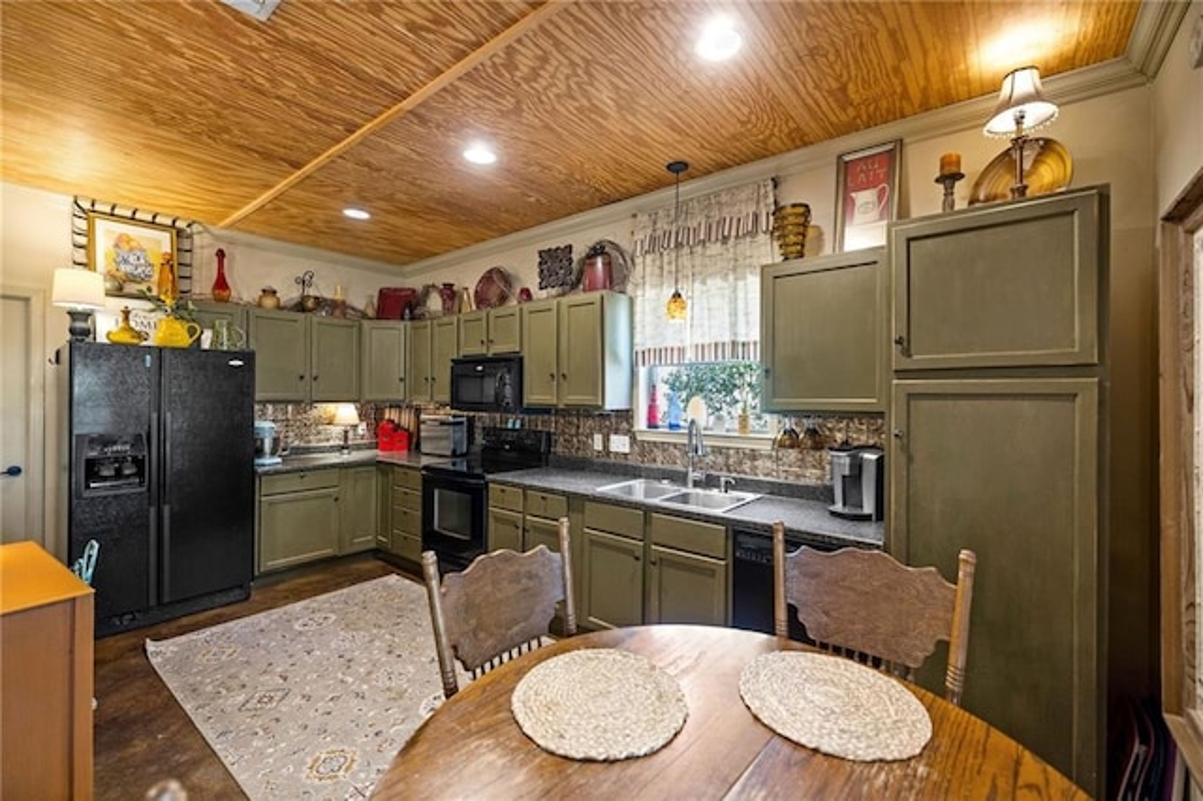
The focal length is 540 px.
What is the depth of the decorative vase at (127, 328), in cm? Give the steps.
Edge pixels: (105, 336), (145, 336)
Actual size ≈ 25.1 cm
Size in pixels = 145 - 105 = 40 px
Distance from the camera = focal length · actual size / size in pixels = 540 · 25.1 / 40 = 338.9 cm
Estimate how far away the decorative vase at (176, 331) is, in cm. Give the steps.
Edge pixels: (153, 331), (200, 331)
Actual size ≈ 31.0 cm
Size in pixels = 200 - 153 = 47 px
Distance from the camera = focal length · actual size / size in pixels = 540 · 31.0 / 47 = 356.2 cm
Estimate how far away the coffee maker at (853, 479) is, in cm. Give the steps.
Edge pixels: (856, 447), (856, 519)
Actual size ≈ 32.2 cm
Size in pixels = 519 - 447 = 72 px
Distance from the camera = focal length · actual size / size in pixels = 540 · 32.2 / 72 = 241.5 cm
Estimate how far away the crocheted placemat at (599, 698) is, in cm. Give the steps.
Edge pixels: (510, 707), (688, 707)
Actual size ≈ 37.0 cm
Size in pixels = 688 - 510 = 178 px
Distance from the camera = focal length · actual size / size in pixels = 540 · 37.0 / 178 = 112.2 cm
